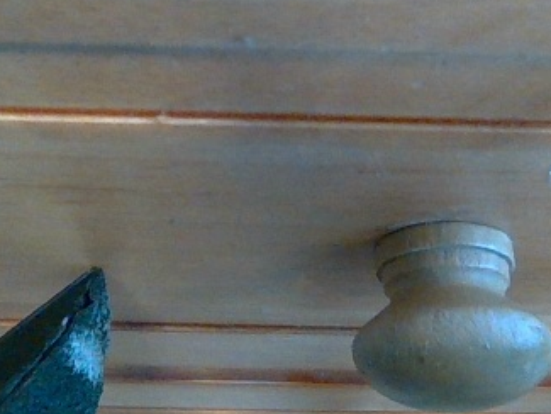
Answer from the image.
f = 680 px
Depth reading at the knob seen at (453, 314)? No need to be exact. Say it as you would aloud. eight centimetres
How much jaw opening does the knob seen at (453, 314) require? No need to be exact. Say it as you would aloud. two centimetres
